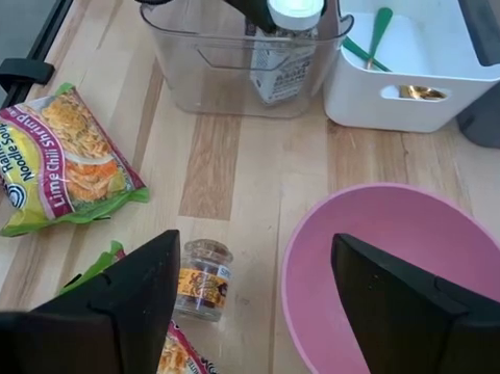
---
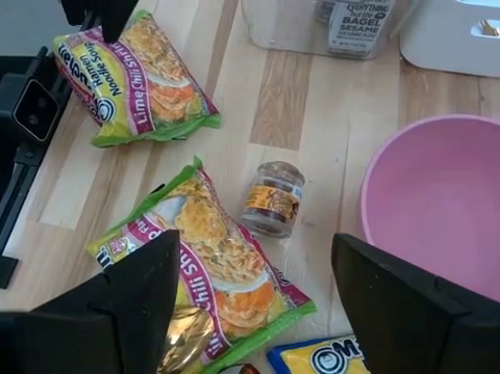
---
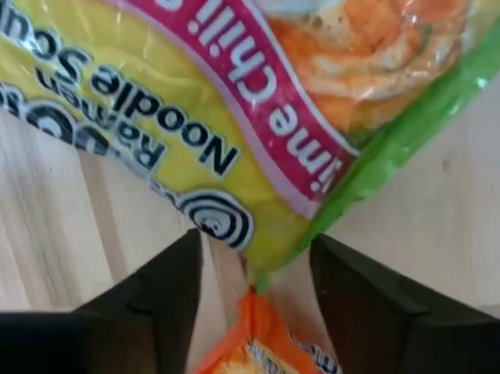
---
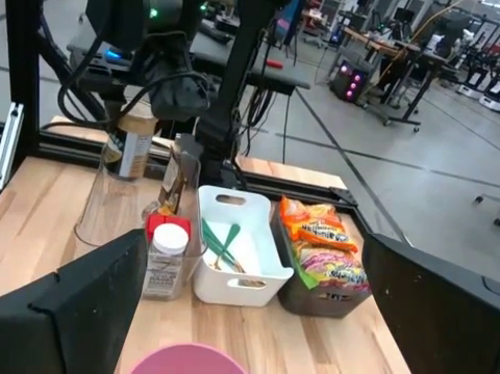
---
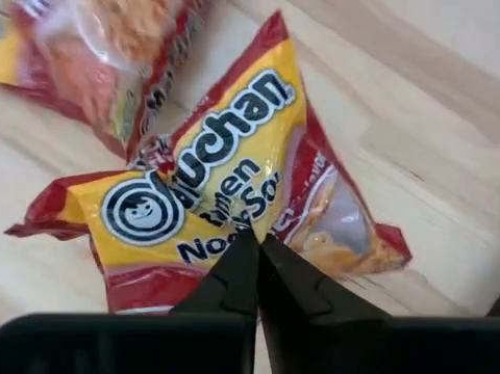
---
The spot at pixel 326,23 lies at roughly 18.9 centimetres from the camera.
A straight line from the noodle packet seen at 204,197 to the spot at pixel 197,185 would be 0.4 centimetres long.
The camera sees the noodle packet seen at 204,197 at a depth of 10.4 centimetres.
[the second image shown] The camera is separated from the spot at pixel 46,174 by 29.5 centimetres.
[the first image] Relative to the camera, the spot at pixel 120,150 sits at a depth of 32.3 centimetres.
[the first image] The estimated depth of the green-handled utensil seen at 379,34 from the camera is 41.2 centimetres.
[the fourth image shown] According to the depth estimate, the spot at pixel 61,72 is 55.3 centimetres from the camera.
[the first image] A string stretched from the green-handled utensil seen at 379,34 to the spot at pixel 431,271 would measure 28.7 centimetres.
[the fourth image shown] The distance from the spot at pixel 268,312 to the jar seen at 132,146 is 32.5 centimetres.
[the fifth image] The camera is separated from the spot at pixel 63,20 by 12.9 centimetres.
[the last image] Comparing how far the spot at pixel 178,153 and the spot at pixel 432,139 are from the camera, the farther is the spot at pixel 432,139.
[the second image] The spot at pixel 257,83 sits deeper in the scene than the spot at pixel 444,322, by 27.8 centimetres.
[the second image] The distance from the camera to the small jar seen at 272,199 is 25.4 centimetres.
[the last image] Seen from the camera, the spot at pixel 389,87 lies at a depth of 19.3 centimetres.
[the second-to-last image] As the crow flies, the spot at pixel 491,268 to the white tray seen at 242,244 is 277.0 centimetres.
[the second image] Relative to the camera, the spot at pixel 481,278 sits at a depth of 25.8 centimetres.
